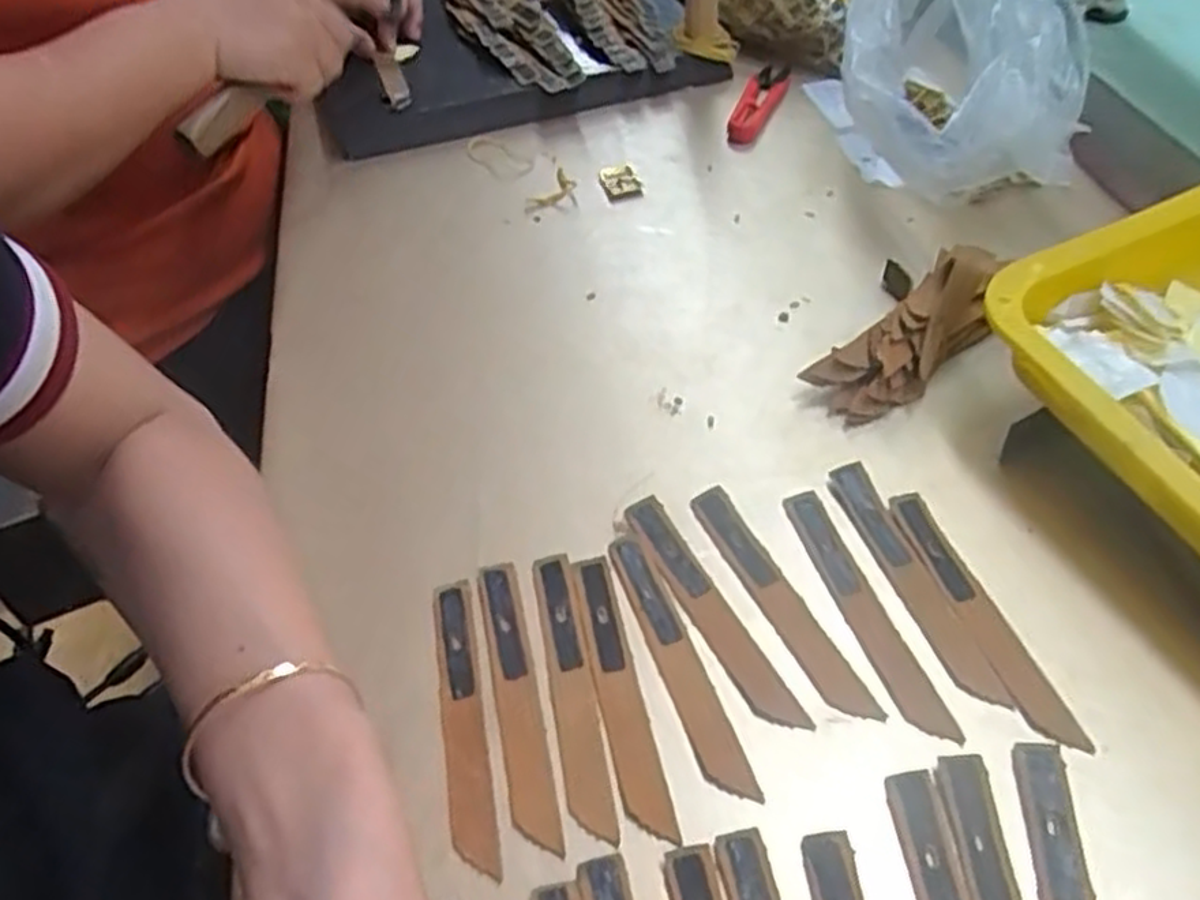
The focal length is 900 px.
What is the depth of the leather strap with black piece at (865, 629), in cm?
37.9
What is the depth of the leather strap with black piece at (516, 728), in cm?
36.1
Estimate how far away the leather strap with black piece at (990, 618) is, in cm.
37.3
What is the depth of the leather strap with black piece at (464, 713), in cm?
35.7
